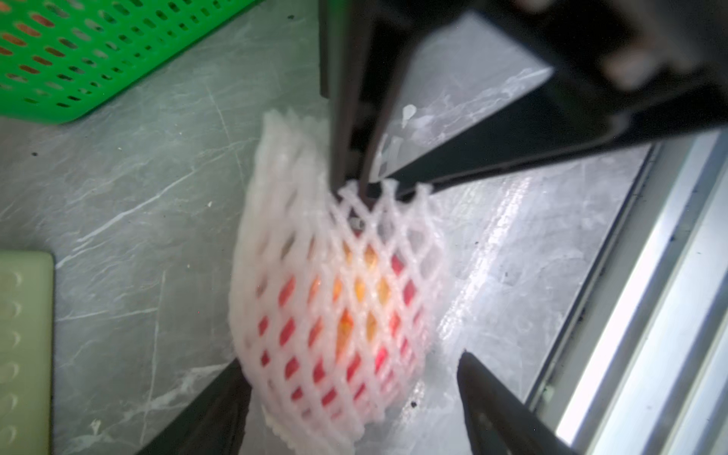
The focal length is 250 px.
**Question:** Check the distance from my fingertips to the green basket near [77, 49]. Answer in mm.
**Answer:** 193

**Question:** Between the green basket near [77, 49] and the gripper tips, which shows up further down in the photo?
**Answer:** the gripper tips

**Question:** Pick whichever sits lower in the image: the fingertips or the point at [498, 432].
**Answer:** the point at [498, 432]

